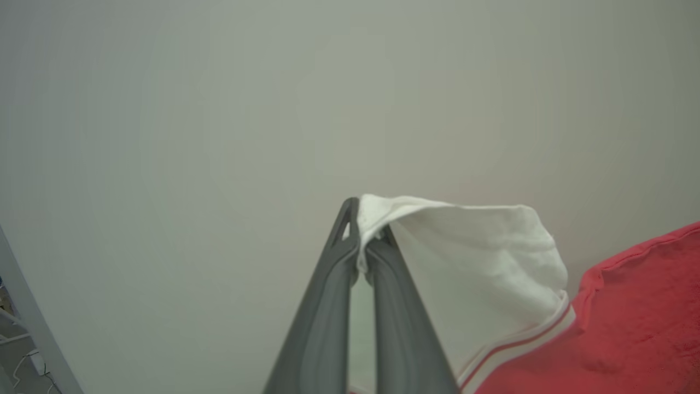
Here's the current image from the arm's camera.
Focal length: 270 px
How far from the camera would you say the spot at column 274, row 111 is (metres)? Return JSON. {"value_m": 0.322}
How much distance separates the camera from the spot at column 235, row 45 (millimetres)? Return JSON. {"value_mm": 310}
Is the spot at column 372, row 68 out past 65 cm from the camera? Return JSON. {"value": false}
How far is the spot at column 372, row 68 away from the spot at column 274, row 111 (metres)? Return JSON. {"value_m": 0.130}
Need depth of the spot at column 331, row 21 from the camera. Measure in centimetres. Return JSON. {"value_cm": 31.3}
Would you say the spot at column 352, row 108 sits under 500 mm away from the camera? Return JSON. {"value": true}
